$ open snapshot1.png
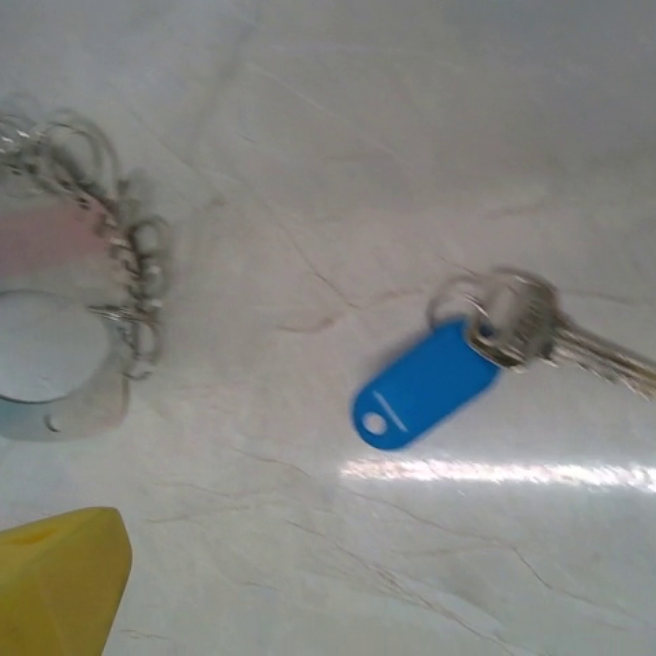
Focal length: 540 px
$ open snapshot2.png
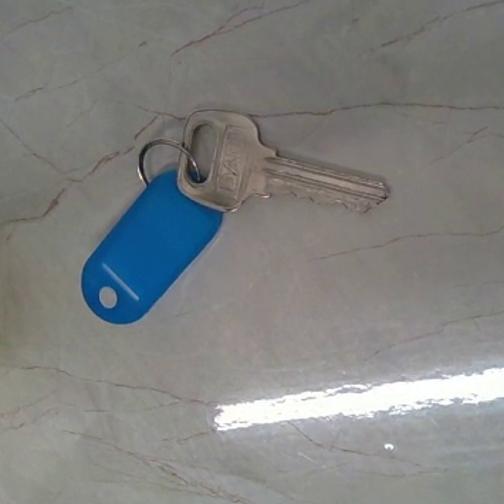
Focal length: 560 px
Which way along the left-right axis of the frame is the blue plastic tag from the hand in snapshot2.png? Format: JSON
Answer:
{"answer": "left"}
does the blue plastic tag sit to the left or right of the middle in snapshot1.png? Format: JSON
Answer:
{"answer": "right"}
